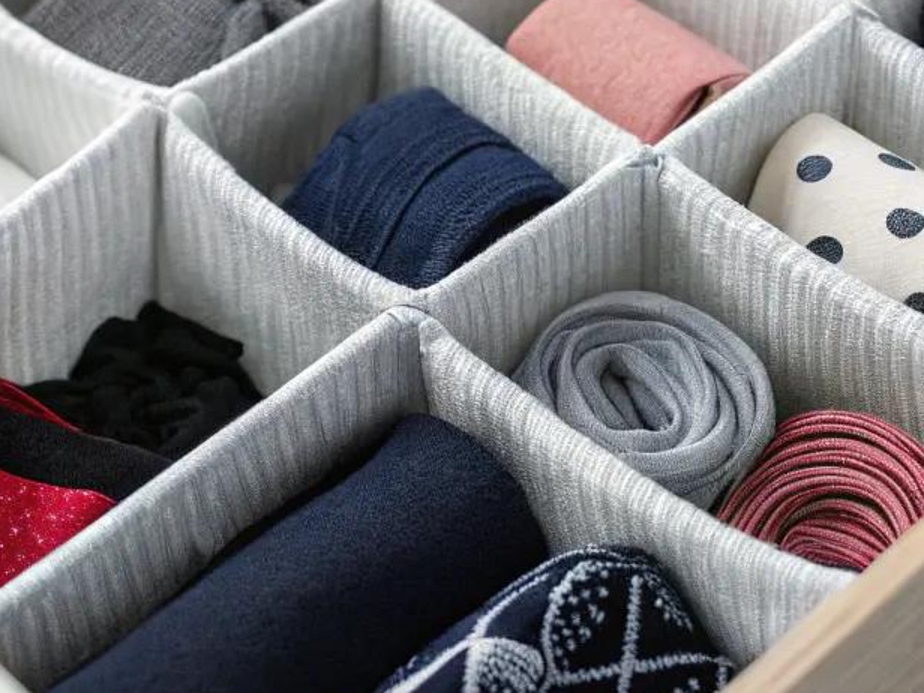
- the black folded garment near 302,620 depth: 1.14 m
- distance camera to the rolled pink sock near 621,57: 1.31 m
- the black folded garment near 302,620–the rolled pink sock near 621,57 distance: 0.25 m
